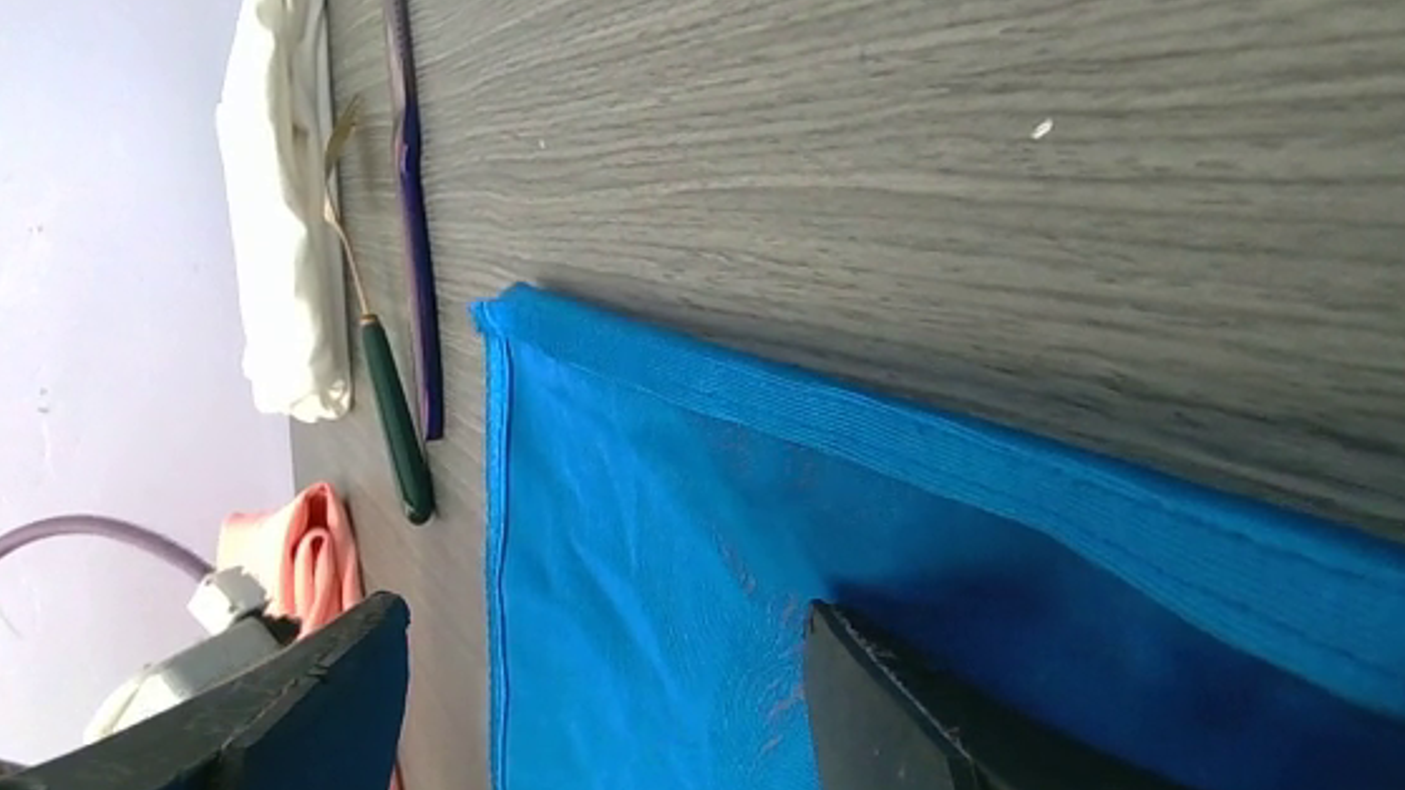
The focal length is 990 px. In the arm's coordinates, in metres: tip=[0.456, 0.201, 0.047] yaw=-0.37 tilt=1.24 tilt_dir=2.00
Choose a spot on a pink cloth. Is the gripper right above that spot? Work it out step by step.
Pink cloth: at (300, 552)
Going straight down, the gripper lands at: (779, 599)
Gap right in the picture ~ -0.408 m
Gap up in the picture ~ -0.068 m, after correcting for the viewing angle (in raw pixels, the point is above the landing spot)
Picture right, in the arm's axes = (cos(yaw), sin(yaw)) = (cos(-0.37), sin(-0.37)) = (0.932, -0.362)
Picture up, in the arm's axes = (-sin(yaw), cos(yaw)) = (0.362, 0.932)
Move = gap right * picture right + gap up * picture up = -0.408 * (0.932, -0.362) + (-0.068) * (0.362, 0.932) = (-0.405, 0.084) m
Goal = tip + move = (0.456, 0.201) + (-0.405, 0.084) = (0.051, 0.285) m
Distance to move = sqrt((-0.405)**2 + 0.084**2) = 0.414 m
Lined up (within 0.02 m)? 0.414 >= 0.02, so no
